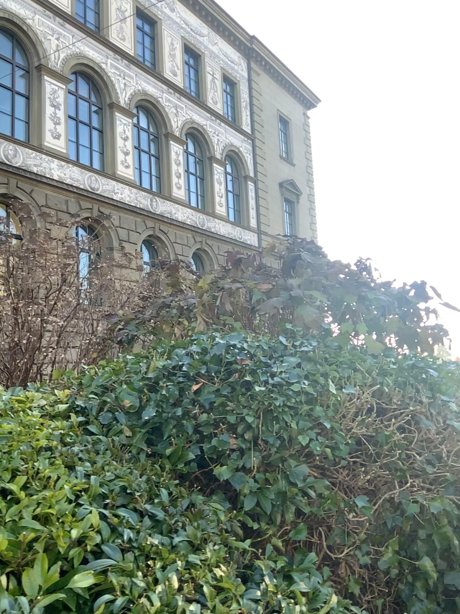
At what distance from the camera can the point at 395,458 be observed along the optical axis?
2064mm

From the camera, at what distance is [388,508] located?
194 cm

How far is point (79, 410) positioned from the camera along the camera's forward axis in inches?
74.7

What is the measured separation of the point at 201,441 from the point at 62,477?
23.4 inches

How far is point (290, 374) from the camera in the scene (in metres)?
2.00

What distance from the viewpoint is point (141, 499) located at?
4.90 ft

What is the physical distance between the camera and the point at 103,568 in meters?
1.18

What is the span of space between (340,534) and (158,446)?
0.76 metres

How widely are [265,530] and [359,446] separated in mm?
618

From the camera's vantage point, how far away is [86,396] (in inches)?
77.0

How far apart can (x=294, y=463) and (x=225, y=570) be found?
0.56 meters

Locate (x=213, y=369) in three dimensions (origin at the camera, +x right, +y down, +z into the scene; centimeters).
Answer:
(-6, 27, 201)

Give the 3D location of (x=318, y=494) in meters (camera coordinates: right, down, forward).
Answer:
(0.32, 0.69, 1.82)

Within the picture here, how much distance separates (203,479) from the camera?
1.77m

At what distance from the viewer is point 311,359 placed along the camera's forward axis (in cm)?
223

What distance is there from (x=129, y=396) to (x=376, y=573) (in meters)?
1.13

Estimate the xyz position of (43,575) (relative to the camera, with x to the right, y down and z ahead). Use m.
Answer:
(-0.40, 0.59, 1.09)
